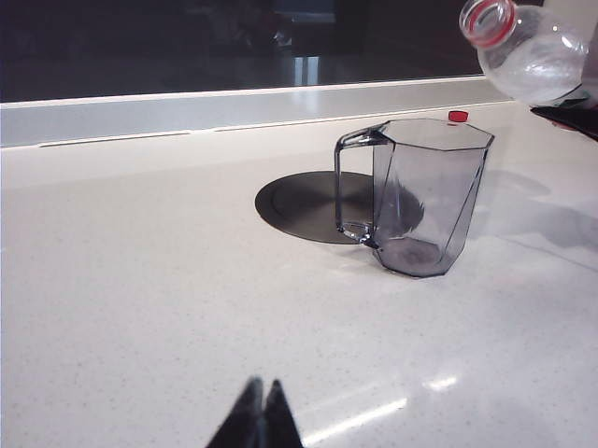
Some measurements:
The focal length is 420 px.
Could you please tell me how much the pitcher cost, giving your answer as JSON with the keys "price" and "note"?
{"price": null, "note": "Sorry, the price of the pitcher can't be told from the photo."}
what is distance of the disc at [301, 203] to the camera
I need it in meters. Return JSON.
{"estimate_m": 0.430}
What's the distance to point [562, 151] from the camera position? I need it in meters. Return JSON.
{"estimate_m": 0.609}
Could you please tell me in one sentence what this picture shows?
A clear plastic bottle is being held tilted near a transparent grey pitcher on a pale speckled countertop, with a dark round disc behind the pitcher.
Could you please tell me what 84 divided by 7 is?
84 divided by 7 is 12.
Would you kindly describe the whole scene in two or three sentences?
A glossy, pale speckled counter fills most of the view, with a see-through grey pitcher standing on it and a dark round disc just behind. At the upper right, an uncapped clear bottle is tilted above the counter, and a small red cap lies nearby. A dark, reflective surface runs along the back, and dark gripper tips show at the bottom edge.
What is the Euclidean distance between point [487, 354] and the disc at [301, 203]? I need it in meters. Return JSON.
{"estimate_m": 0.231}
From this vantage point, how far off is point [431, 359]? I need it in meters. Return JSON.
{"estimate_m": 0.249}
